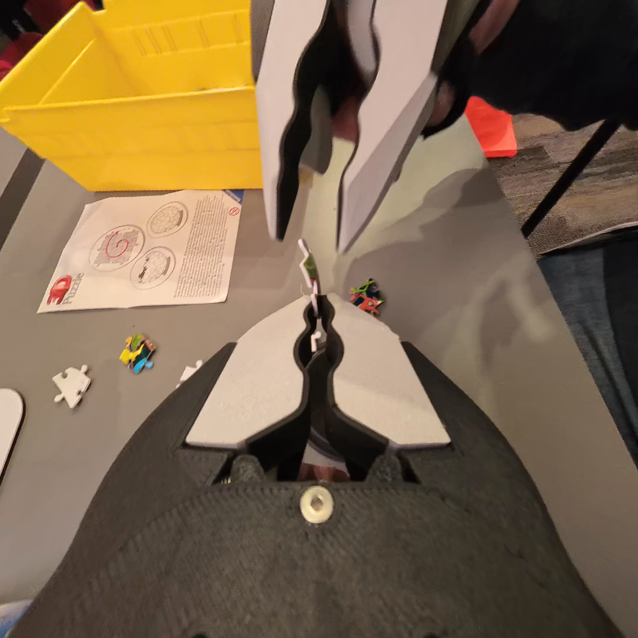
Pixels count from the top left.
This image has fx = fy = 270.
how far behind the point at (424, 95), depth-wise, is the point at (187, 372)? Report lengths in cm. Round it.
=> 14
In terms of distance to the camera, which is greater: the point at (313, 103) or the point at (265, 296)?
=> point at (265, 296)
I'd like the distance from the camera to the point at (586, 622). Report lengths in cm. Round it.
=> 4
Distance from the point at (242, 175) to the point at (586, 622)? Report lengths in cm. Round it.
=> 34
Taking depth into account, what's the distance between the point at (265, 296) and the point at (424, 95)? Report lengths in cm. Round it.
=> 19
